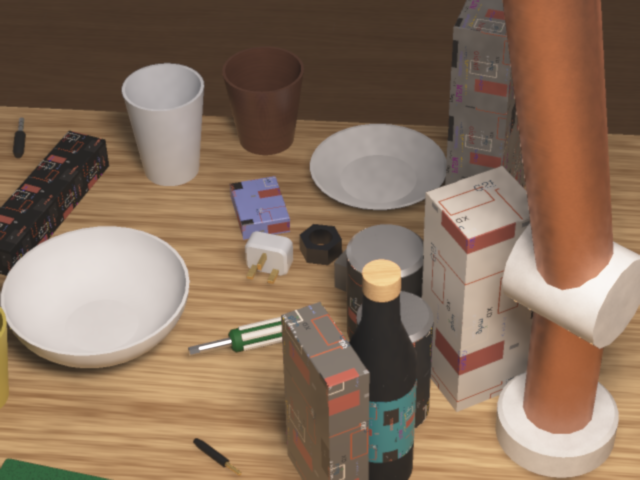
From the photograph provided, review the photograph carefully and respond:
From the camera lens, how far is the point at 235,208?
1516 millimetres

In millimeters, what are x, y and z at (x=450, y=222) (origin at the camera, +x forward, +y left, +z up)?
(1192, -108, 14)

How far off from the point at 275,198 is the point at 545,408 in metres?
0.415

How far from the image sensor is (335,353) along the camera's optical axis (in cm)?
112.6

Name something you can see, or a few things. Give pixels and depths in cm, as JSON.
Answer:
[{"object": "plug", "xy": [215, 455], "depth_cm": 126.8}, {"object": "cup", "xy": [166, 129], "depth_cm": 149.9}]

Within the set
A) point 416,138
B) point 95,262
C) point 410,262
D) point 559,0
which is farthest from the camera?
point 416,138

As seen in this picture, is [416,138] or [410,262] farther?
[416,138]

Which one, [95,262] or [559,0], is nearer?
[559,0]

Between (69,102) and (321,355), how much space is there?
2031mm

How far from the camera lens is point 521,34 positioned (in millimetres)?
914

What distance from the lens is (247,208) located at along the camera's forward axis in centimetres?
150.0

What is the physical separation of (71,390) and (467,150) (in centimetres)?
43.3

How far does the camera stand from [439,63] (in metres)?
3.132

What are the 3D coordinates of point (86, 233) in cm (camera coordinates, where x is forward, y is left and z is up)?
(143.0, 23.2, 0.6)

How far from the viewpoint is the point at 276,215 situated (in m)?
1.491

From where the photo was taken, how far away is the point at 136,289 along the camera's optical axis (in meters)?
1.428

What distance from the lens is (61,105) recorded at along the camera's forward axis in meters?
3.040

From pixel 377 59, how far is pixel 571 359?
202.7 centimetres
